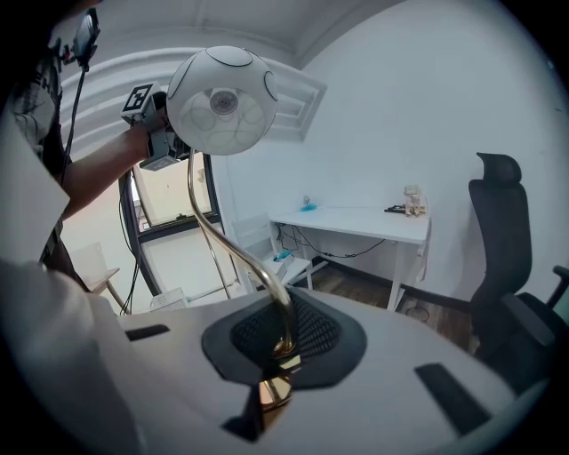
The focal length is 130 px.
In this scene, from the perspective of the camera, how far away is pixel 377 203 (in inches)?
37.99

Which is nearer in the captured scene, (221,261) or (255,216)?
(255,216)

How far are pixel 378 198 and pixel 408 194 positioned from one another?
38.8 cm

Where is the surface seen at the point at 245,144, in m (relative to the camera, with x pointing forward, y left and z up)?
(0.273, 0.094, 0.185)

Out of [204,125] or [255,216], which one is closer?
[204,125]

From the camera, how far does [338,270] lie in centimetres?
147.5

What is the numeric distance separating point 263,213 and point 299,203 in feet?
1.550

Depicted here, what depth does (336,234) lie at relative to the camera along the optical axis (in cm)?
138.0

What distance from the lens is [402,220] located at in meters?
0.556

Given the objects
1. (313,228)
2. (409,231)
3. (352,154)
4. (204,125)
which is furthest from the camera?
(313,228)

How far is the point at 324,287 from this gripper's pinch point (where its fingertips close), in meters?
1.345

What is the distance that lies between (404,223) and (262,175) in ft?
3.825

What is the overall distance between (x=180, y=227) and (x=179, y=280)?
1.980 ft

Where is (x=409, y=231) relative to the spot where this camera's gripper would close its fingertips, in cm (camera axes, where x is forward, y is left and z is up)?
(31.8, -49.5, 2.8)

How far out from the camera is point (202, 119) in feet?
0.646

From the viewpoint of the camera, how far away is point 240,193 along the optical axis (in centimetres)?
113.9

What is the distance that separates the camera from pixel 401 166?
73.2 centimetres

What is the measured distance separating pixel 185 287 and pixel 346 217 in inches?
69.63

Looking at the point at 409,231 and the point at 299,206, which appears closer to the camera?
the point at 409,231

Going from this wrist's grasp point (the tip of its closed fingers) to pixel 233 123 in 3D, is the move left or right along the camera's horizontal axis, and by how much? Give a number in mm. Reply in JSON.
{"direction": "left", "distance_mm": 107}

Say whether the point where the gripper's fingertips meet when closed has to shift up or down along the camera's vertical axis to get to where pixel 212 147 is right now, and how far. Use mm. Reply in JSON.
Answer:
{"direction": "up", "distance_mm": 218}

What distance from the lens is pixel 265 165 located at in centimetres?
123.8

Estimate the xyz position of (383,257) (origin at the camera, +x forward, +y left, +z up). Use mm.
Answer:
(1009, -845, -280)

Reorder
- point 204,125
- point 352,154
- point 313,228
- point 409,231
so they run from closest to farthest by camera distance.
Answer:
point 204,125, point 409,231, point 352,154, point 313,228

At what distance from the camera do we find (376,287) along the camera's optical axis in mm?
1073

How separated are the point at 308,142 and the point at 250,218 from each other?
1.058 m

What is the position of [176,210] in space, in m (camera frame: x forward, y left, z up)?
(1.289, 1.274, 0.175)
